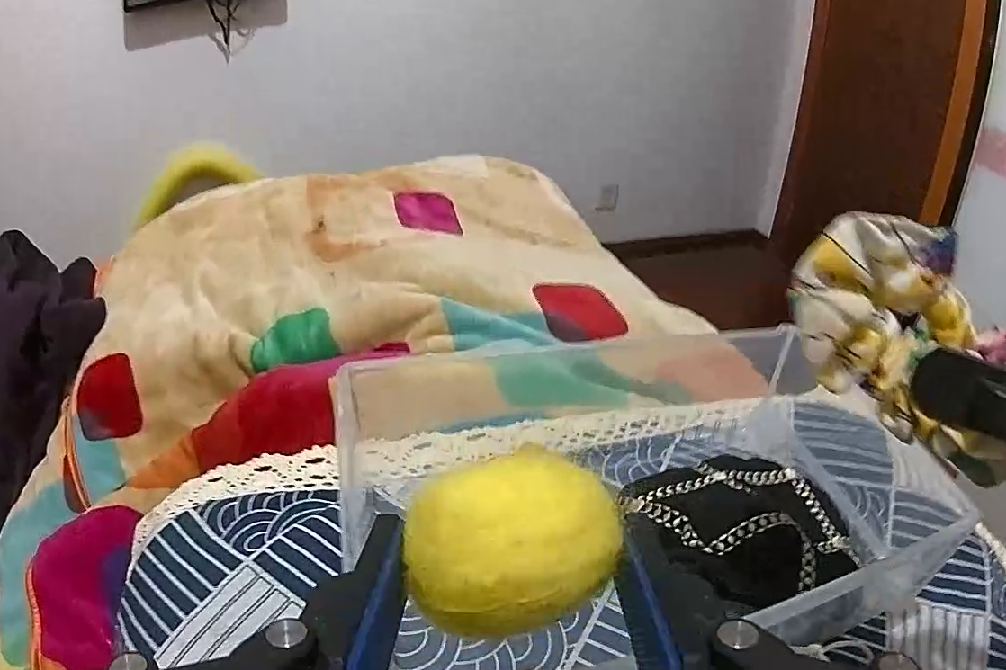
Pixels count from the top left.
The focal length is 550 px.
| more distant: the colourful blanket seen at (351, 277) or the yellow fuzzy ball seen at (514, 538) | The colourful blanket. |
| object width the yellow fuzzy ball seen at (514, 538) | 4.3 cm. |
| Euclidean distance the yellow fuzzy ball seen at (514, 538) to the colourful blanket seen at (351, 277) | 54.4 cm. |
